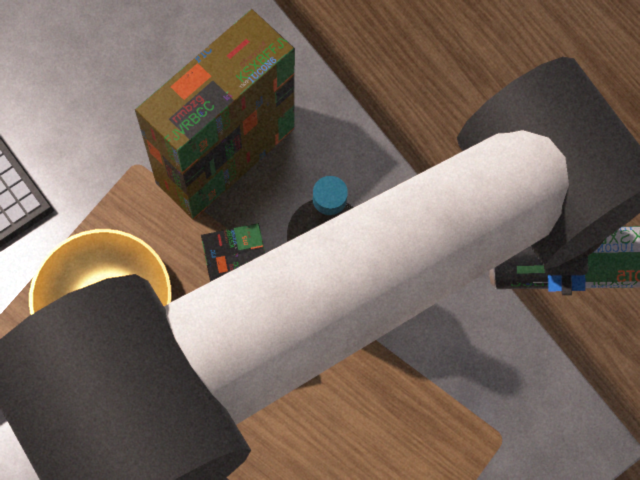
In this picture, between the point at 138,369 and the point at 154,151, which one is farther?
the point at 154,151

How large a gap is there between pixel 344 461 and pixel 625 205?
56.5cm

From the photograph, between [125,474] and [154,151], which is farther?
[154,151]

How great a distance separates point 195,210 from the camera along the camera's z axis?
1.369 metres

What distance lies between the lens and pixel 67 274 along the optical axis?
1356 millimetres

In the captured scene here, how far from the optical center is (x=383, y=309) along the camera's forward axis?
2.403ft

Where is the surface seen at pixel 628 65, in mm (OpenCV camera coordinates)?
(583, -330, 2372)

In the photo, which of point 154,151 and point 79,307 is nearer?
point 79,307

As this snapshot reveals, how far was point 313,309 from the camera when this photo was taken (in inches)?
27.54

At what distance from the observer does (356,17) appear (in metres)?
2.392

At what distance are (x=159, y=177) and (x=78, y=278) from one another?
0.140 meters

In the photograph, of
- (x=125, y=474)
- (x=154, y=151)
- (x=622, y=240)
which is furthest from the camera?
(x=154, y=151)

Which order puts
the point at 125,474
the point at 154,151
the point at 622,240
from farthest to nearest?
the point at 154,151 → the point at 622,240 → the point at 125,474

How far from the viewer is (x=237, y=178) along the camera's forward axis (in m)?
1.399

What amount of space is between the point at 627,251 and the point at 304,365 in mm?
455

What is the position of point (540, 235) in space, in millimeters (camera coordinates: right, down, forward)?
(146, -3, 829)

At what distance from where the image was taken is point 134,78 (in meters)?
1.443

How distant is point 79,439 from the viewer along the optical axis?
0.616 meters

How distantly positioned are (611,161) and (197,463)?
0.367 meters

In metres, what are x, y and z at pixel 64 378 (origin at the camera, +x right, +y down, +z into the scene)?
(-0.126, 0.069, 0.621)

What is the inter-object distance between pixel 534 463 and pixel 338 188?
0.416 m

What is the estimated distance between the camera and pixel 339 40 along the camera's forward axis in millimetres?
2376

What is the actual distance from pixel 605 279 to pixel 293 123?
464 mm
